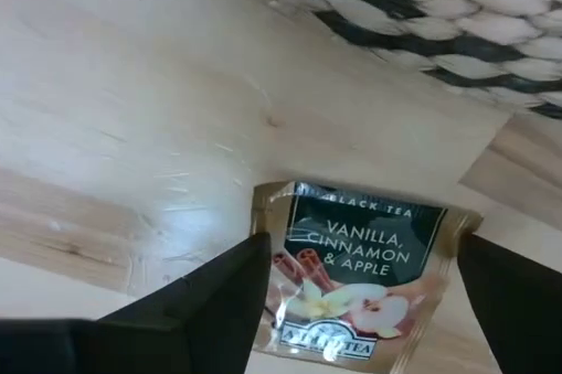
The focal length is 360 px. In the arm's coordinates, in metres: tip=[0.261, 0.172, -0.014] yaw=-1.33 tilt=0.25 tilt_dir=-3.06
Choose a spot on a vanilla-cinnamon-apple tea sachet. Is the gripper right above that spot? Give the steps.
Vanilla-cinnamon-apple tea sachet: at (358, 273)
Where the gripper would land: (365, 245)
Error right in the image ≈ -0.002 m
Error up in the image ≈ -0.008 m
Image right, in the arm's axes = (cos(yaw), sin(yaw)) = (cos(-1.33), sin(-1.33)) = (0.238, -0.971)
Image up, in the arm's axes = (-sin(yaw), cos(yaw)) = (0.971, 0.238)
Move = error right × image right + error up × image up = -0.002 × (0.238, -0.971) + (-0.008) × (0.971, 0.238) = (-0.008, 0.000) m
Target = tip + move = (0.261, 0.172) + (-0.008, 0.000) = (0.253, 0.172) m
Distance to move = √((-0.008)² + 0.000²) = 0.008 m
Lined up (within 0.02 m)? 0.008 < 0.02, so yes
